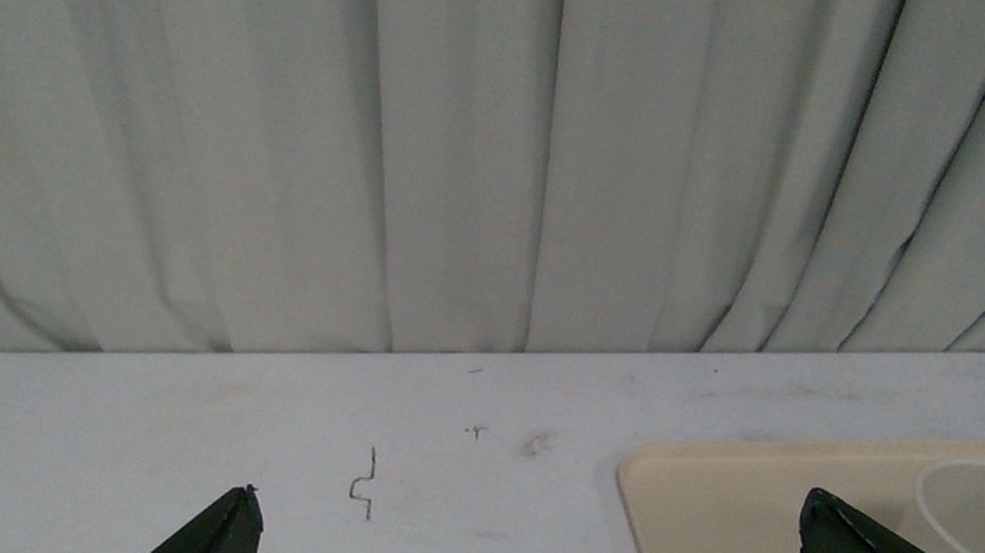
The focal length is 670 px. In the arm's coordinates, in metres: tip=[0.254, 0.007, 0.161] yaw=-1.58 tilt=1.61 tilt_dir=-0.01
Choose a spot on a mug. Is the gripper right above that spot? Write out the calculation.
Mug: pixel (963, 508)
Where the gripper would land: below the image
Gap right in the image: about 0.278 m
Gap up in the image: about 0.204 m
Image right, in the arm's axes = (cos(yaw), sin(yaw)) = (cos(-1.58), sin(-1.58)) = (-0.009, -1.000)
Image up, in the arm's axes = (-sin(yaw), cos(yaw)) = (1.000, -0.009)
Move = gap right * image right + gap up * image up = 0.278 * (-0.009, -1.000) + 0.204 * (1.000, -0.009) = (0.201, -0.280) m
New position = tip + move = (0.254, 0.007) + (0.201, -0.280) = (0.455, -0.273) m
Distance to move = sqrt(0.201^2 + (-0.280)^2) = 0.345 m
Lined up (within 0.02 m)? 0.345 >= 0.02, so no
